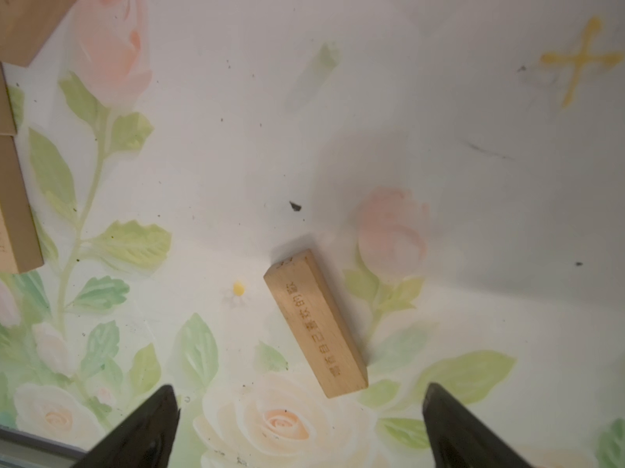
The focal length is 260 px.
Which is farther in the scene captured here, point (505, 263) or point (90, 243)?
point (90, 243)

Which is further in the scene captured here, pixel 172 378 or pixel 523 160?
pixel 172 378

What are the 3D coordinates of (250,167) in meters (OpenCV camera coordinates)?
(-0.033, -0.032, 0.138)

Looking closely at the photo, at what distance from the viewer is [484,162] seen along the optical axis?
0.125 meters

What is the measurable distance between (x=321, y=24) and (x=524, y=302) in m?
0.158

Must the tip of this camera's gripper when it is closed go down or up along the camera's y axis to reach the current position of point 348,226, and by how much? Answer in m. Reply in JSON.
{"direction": "up", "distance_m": 0.058}

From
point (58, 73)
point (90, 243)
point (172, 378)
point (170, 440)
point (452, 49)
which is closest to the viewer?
point (170, 440)

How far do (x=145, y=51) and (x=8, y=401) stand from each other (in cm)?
31.0

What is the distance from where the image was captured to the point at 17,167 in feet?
0.498

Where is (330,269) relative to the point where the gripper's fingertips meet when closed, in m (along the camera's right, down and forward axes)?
(0.014, -0.036, 0.054)

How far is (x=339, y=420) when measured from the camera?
17.3cm

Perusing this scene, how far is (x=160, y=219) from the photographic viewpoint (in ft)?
0.498

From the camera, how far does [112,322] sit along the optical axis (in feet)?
0.581

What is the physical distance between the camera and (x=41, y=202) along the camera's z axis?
15.9 cm

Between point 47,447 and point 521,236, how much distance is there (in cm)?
40.6

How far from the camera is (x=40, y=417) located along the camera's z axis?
0.216m

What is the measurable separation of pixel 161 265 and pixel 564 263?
21.7 centimetres

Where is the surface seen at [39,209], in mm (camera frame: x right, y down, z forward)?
(-177, -15, 160)

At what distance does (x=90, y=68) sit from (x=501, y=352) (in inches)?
10.29

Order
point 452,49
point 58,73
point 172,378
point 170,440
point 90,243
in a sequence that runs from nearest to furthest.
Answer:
point 170,440 → point 452,49 → point 58,73 → point 90,243 → point 172,378

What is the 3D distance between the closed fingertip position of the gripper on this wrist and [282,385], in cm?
9.0

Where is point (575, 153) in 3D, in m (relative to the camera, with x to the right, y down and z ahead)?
(0.112, -0.032, 0.120)

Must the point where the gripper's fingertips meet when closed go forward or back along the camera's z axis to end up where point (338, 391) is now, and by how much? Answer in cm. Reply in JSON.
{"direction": "forward", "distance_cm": 5.5}

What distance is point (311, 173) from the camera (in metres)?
0.135

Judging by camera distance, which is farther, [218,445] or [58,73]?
[218,445]

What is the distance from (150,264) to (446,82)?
18.3 centimetres

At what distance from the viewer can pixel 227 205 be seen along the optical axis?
0.144 m
